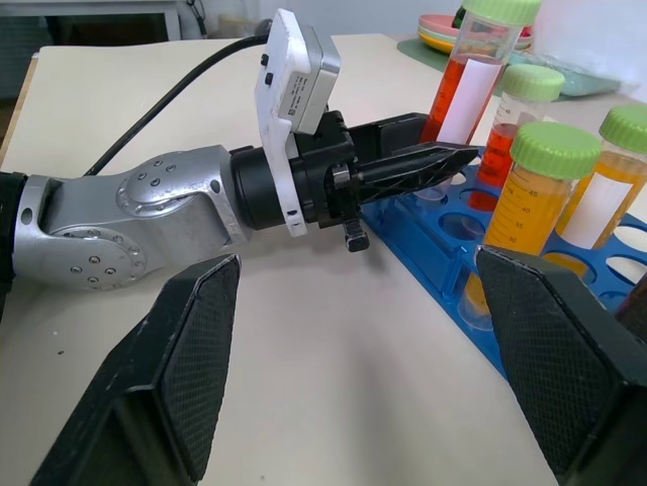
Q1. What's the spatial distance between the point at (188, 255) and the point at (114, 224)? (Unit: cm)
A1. Around 4cm

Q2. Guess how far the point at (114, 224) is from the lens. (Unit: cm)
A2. Around 20cm

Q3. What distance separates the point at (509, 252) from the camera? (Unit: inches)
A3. Around 4in

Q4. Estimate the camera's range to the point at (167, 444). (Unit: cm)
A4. Around 6cm

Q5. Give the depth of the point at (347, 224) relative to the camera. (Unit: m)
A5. Around 0.23m

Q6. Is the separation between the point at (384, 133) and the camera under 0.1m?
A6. Nope

